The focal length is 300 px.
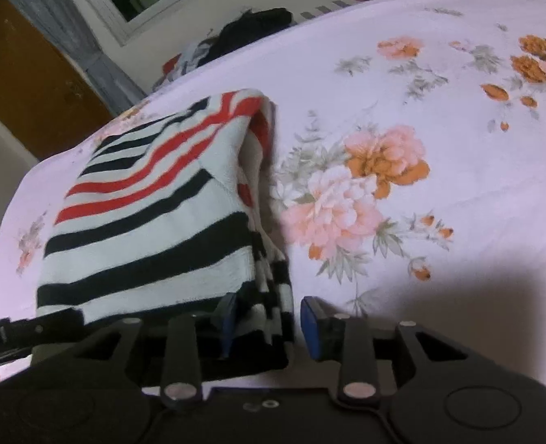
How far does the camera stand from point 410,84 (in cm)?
23.3

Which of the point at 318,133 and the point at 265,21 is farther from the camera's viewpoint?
the point at 265,21

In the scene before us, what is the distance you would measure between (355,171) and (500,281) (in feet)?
0.39

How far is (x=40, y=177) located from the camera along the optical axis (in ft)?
1.72

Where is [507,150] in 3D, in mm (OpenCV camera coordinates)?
(149, -47, 147)

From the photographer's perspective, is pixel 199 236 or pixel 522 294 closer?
pixel 522 294

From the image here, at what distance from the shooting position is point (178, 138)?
24.5 centimetres

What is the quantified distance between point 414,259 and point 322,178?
91 mm

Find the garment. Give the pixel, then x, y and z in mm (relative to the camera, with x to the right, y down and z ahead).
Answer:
(147, 216), at (-85, -4, 195)

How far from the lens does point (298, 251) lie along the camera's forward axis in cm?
17.8

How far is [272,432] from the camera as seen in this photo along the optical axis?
4.5 cm

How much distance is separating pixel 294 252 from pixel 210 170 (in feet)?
0.23

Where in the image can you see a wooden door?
[21,78]

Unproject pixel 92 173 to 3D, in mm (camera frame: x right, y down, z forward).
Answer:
(-191, -53, 279)

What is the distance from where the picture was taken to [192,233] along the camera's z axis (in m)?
0.17

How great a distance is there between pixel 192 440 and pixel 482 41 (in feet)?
1.26

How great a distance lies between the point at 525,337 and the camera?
3.69 inches

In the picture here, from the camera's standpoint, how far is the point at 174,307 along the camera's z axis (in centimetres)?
15.6

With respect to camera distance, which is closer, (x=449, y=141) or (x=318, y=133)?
(x=449, y=141)
